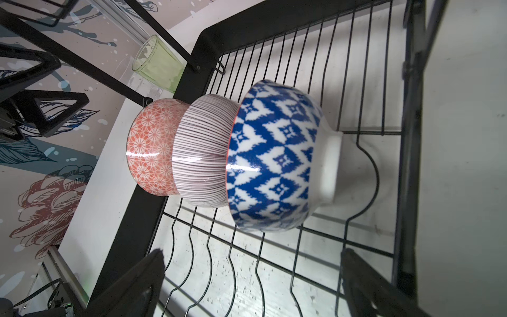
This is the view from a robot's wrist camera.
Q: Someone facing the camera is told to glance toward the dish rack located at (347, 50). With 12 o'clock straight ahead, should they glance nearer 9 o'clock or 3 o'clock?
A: 9 o'clock
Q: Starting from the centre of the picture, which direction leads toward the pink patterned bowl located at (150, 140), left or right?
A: left
